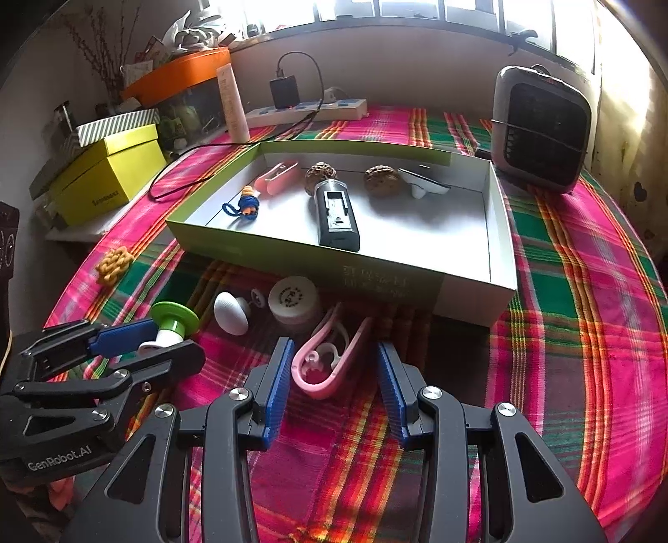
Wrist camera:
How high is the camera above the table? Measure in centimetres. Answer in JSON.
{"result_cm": 12.3}
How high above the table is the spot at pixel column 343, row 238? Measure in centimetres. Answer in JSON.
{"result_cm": 1.5}
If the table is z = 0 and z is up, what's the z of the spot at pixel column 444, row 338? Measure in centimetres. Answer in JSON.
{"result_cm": 0.0}
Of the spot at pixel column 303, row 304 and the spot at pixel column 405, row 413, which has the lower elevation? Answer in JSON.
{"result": "spot at pixel column 303, row 304"}
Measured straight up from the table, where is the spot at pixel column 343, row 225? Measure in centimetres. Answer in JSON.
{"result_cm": 2.0}
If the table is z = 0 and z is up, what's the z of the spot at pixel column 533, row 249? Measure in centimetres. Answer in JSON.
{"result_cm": 0.0}
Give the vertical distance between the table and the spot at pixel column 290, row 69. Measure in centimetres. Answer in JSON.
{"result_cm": 10.1}
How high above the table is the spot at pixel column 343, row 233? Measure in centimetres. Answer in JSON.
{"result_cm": 1.9}
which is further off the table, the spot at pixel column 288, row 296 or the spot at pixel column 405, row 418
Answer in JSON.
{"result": "spot at pixel column 405, row 418"}
